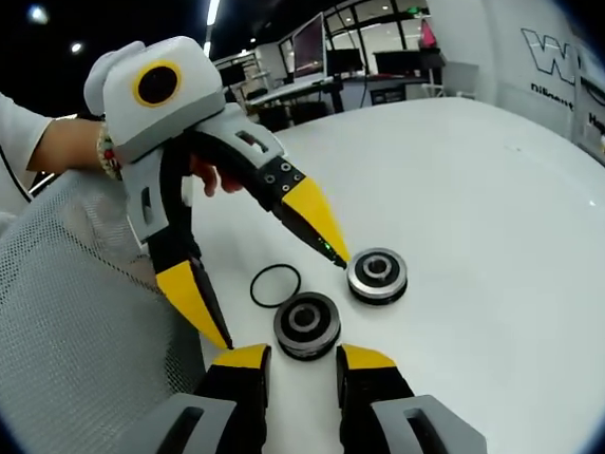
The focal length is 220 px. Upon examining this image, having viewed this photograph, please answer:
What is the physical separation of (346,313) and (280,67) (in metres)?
5.479

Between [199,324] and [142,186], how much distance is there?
0.085 metres

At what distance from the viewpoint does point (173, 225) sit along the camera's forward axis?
0.102 metres

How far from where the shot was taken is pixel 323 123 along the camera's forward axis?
0.543 meters

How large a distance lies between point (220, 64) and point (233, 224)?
219.48 inches

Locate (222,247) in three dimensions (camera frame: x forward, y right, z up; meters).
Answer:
(0.233, -0.088, -0.022)

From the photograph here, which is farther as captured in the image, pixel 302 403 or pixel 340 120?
pixel 340 120

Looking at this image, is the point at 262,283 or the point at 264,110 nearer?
the point at 262,283

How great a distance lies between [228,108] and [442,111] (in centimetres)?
66.0

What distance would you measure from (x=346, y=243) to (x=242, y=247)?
0.348ft

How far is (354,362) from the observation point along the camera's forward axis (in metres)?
0.079

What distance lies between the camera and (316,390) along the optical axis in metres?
0.108

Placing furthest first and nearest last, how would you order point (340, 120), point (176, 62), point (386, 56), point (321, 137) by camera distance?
point (386, 56) > point (340, 120) > point (321, 137) > point (176, 62)

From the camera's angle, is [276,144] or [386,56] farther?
[386,56]

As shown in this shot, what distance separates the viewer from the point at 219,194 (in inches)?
13.46

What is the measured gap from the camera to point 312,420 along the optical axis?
0.303ft

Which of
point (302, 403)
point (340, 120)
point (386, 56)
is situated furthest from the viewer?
point (386, 56)

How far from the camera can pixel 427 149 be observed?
0.314 m

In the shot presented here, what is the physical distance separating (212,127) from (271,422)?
0.186 metres

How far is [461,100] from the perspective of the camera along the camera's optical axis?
643 mm

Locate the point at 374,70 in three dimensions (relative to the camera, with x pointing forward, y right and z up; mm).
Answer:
(2974, 1208, 2681)

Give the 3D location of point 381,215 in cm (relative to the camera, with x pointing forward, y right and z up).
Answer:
(21.5, 7.9, 1.1)

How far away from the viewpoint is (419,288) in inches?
5.66
